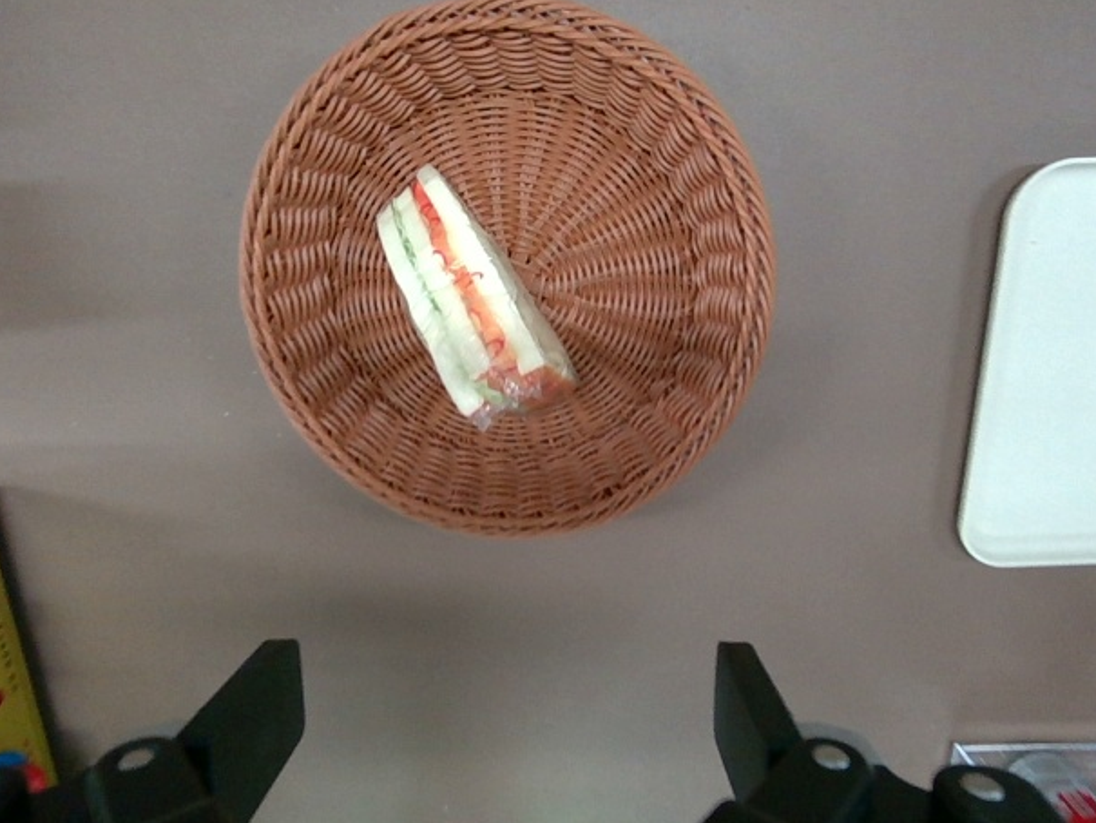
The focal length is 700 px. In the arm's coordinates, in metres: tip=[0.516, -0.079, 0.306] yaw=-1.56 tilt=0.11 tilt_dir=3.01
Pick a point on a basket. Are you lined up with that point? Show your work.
Basket: at (707, 381)
Where the gripper would land: (551, 378)
Offset right in the picture ~ 0.092 m
Offset up in the picture ~ 0.006 m
Picture right, in the arm's axes = (cos(yaw), sin(yaw)) = (cos(-1.56), sin(-1.56)) = (0.011, -1.000)
Picture up, in the arm's axes = (-sin(yaw), cos(yaw)) = (1.000, 0.011)
Move = offset right * picture right + offset up * picture up = 0.092 * (0.011, -1.000) + 0.006 * (1.000, 0.011) = (0.007, -0.092) m
Goal = tip + move = (0.516, -0.079) + (0.007, -0.092) = (0.523, -0.171) m
Distance to move = sqrt(0.007**2 + (-0.092)**2) = 0.092 m
Lined up (within 0.02 m)? 0.092 >= 0.02, so no
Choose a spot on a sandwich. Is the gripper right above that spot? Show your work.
Sandwich: at (473, 294)
Where the gripper would land: (551, 378)
Offset right in the picture ~ -0.034 m
Offset up in the picture ~ 0.063 m
Picture right, in the arm's axes = (cos(yaw), sin(yaw)) = (cos(-1.56), sin(-1.56)) = (0.011, -1.000)
Picture up, in the arm's axes = (-sin(yaw), cos(yaw)) = (1.000, 0.011)
Move = offset right * picture right + offset up * picture up = -0.034 * (0.011, -1.000) + 0.063 * (1.000, 0.011) = (0.063, 0.035) m
Goal = tip + move = (0.516, -0.079) + (0.063, 0.035) = (0.579, -0.044) m
Distance to move = sqrt(0.063**2 + 0.035**2) = 0.072 m
Lined up (within 0.02 m)? 0.072 >= 0.02, so no
